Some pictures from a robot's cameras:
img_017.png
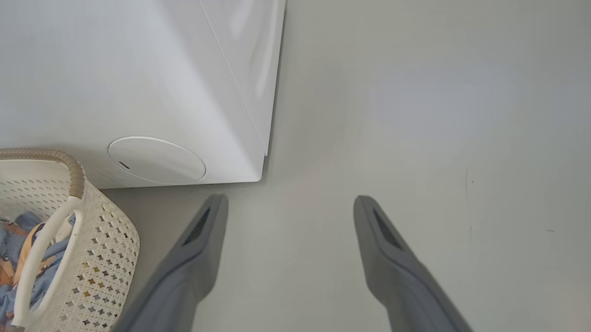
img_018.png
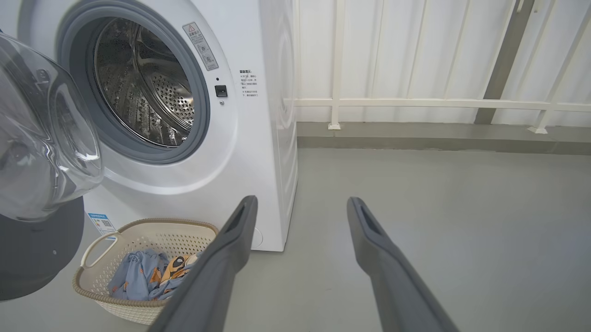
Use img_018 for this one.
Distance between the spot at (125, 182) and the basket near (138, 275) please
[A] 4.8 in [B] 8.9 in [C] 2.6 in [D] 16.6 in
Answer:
[B] 8.9 in
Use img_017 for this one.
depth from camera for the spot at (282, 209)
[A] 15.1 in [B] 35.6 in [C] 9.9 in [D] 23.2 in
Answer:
[A] 15.1 in
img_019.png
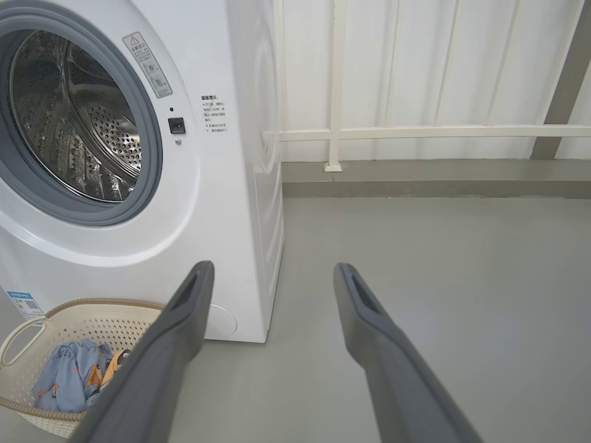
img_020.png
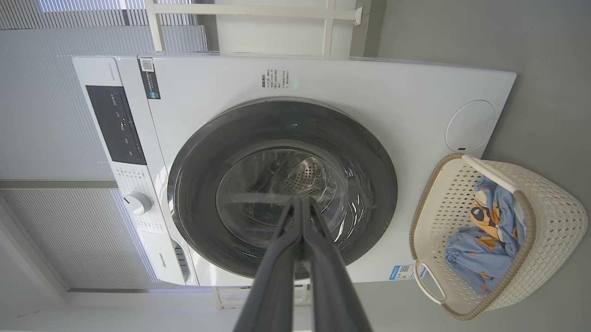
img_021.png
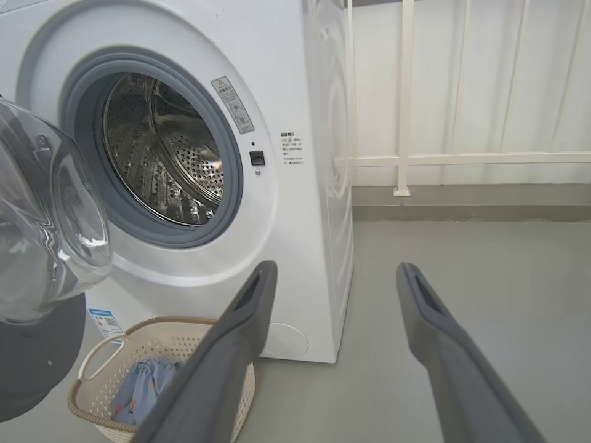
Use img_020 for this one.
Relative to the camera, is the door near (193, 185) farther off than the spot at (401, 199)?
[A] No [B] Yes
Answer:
[A] No
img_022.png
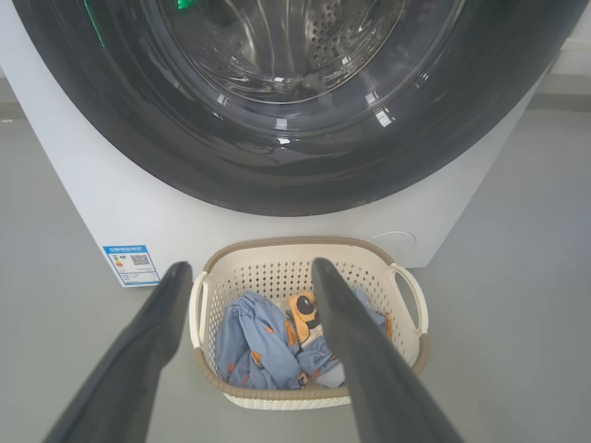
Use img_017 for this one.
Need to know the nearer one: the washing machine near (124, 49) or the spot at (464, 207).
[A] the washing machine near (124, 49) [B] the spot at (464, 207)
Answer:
[A] the washing machine near (124, 49)
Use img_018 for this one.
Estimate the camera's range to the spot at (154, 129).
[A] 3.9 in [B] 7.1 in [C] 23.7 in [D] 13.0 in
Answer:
[C] 23.7 in
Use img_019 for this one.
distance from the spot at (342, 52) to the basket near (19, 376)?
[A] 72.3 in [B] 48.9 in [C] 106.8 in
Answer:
[B] 48.9 in
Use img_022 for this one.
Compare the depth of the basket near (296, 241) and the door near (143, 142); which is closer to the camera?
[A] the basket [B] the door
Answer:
[B] the door
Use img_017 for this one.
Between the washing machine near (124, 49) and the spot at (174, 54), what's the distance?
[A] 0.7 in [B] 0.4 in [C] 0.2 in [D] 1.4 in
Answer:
[D] 1.4 in
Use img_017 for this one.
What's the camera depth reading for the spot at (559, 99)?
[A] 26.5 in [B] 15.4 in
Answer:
[B] 15.4 in
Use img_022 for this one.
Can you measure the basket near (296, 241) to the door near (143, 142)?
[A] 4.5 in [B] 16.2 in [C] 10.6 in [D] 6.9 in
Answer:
[C] 10.6 in
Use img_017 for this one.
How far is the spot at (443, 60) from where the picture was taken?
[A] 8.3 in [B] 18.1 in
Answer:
[B] 18.1 in
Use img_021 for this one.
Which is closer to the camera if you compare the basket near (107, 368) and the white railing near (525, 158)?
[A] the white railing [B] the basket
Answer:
[B] the basket
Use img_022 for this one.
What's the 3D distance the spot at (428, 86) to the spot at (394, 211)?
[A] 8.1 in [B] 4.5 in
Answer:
[A] 8.1 in
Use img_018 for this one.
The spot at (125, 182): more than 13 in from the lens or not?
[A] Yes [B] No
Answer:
[A] Yes
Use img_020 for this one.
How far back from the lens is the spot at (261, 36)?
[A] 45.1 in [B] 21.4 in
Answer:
[A] 45.1 in
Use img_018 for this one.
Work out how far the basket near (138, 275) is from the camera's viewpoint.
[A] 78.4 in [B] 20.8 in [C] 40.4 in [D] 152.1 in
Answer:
[B] 20.8 in
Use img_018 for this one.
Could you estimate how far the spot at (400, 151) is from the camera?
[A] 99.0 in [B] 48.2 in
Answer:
[B] 48.2 in
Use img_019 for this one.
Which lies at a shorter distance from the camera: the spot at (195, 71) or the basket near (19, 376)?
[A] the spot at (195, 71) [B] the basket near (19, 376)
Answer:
[A] the spot at (195, 71)
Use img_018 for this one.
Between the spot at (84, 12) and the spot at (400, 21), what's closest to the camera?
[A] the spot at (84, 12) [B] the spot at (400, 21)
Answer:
[A] the spot at (84, 12)
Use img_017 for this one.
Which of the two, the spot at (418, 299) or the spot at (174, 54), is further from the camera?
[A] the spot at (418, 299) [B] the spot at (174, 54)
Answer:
[B] the spot at (174, 54)
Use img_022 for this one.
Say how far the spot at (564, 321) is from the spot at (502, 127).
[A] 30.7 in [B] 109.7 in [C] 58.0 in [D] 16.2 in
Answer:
[D] 16.2 in
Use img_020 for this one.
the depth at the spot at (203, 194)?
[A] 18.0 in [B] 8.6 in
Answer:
[A] 18.0 in
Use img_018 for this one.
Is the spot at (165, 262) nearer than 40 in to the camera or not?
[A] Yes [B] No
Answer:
[A] Yes
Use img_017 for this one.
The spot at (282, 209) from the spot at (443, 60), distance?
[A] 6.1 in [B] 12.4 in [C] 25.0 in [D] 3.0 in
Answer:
[B] 12.4 in
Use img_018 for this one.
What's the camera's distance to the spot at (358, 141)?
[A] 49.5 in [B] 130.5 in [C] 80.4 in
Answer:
[A] 49.5 in
